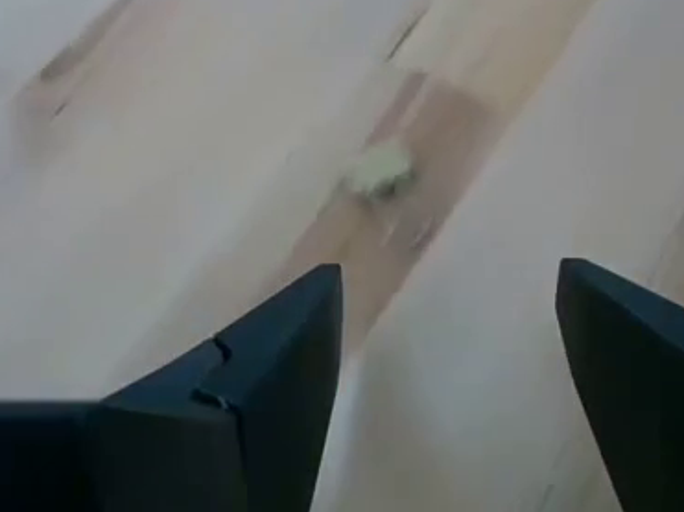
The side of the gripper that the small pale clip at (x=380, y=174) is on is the left.
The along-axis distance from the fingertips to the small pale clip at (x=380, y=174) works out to 4.0 centimeters.
